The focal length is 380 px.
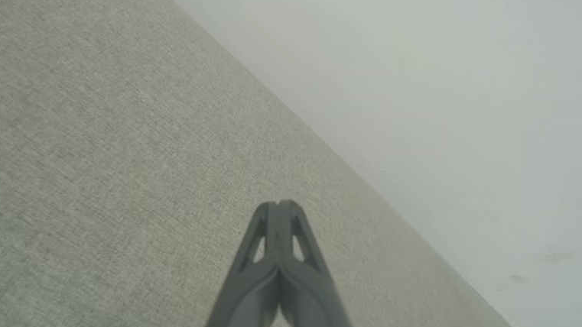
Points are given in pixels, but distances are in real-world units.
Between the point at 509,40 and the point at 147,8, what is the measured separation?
51.3cm

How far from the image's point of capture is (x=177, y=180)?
0.23 metres

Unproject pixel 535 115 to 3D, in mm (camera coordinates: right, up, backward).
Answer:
(412, 81, -621)

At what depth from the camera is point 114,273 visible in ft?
0.57

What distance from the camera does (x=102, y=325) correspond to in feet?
0.52

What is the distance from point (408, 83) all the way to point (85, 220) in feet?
1.82

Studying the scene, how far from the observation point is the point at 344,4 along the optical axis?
568 mm

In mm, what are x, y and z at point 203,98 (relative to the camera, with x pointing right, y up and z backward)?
(-70, 52, -307)

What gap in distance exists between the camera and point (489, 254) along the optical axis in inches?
31.50

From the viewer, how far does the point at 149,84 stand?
268mm

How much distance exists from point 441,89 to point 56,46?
553 mm

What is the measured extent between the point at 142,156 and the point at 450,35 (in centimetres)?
51.5

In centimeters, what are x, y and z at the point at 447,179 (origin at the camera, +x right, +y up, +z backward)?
(30.1, -3.0, -70.9)

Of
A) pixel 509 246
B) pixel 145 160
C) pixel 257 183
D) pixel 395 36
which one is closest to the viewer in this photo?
pixel 145 160

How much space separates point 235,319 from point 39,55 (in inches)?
8.66

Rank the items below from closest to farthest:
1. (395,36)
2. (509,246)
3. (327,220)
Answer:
(327,220) < (395,36) < (509,246)

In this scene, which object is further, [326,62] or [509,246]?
[509,246]

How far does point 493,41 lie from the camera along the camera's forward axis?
1.859ft

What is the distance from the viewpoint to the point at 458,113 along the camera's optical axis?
2.084 feet

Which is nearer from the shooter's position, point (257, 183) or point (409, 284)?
point (257, 183)

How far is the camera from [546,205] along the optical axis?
2.342 feet

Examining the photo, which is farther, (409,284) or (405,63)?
(405,63)

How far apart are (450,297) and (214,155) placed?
32.9 cm
